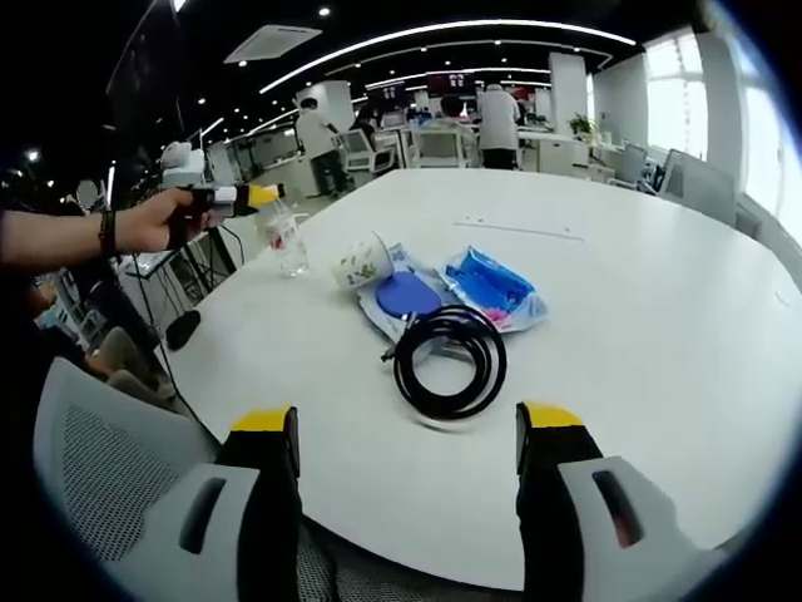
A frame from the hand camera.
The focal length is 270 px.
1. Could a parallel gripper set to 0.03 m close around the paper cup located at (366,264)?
no
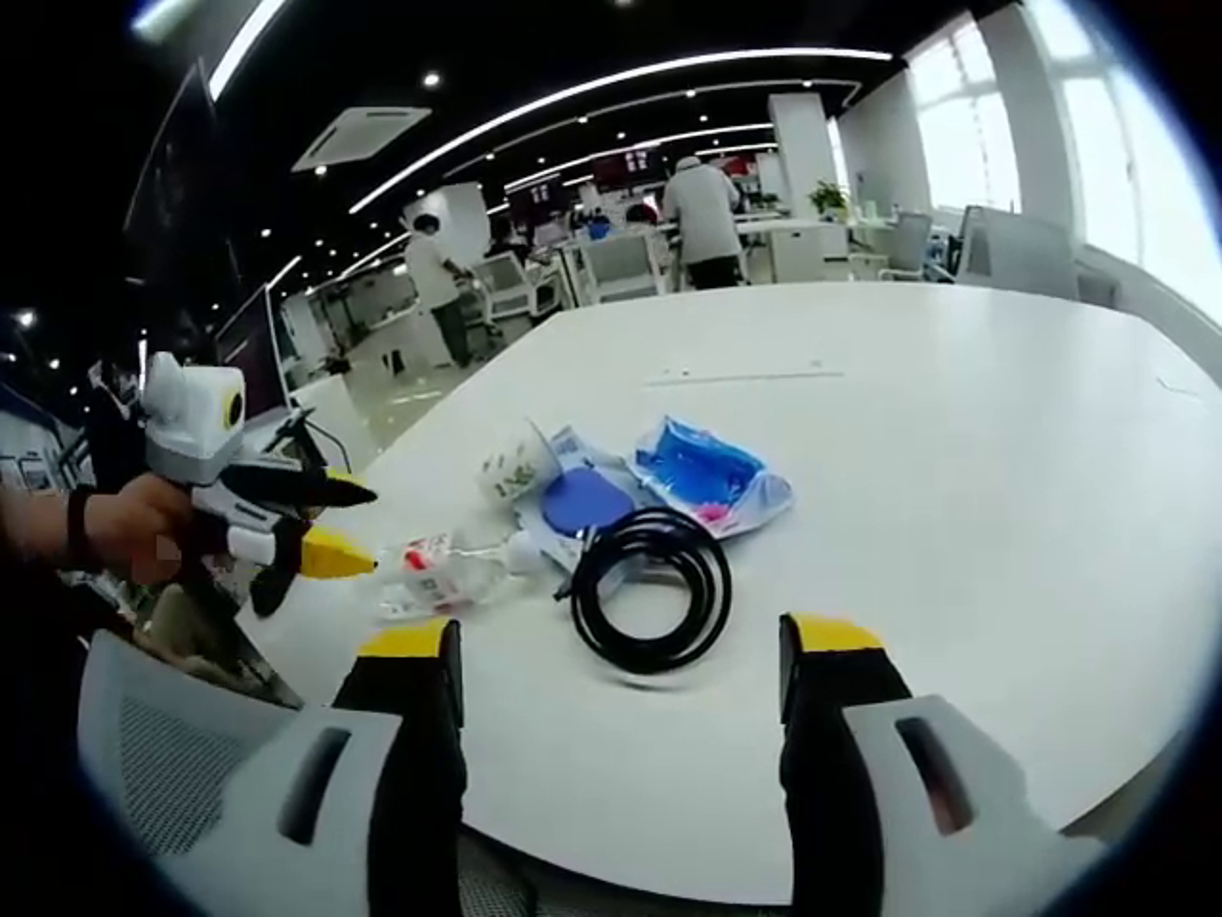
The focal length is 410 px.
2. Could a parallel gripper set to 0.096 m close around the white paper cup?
yes
